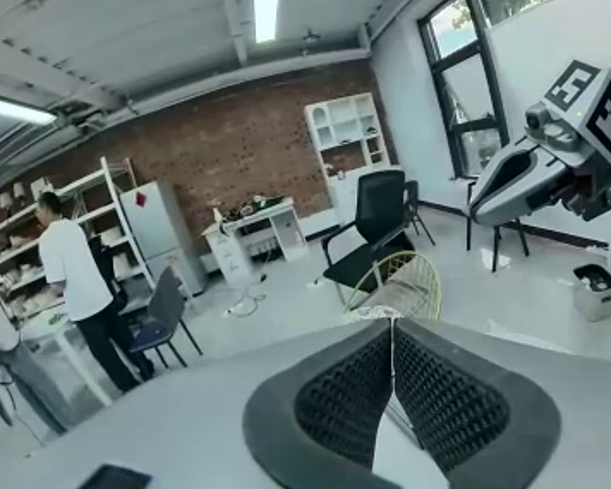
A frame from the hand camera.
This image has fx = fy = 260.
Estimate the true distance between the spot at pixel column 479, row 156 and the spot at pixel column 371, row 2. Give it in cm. About 254.8 cm apart.
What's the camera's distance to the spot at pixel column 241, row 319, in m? Somewhere near 2.738 m.
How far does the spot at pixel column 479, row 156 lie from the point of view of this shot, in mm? Somewhere near 2681 mm.
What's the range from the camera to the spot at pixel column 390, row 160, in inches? It's about 159.7 in away.
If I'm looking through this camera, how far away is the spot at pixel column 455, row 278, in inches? About 76.7 in from the camera.
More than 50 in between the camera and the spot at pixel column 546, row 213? yes
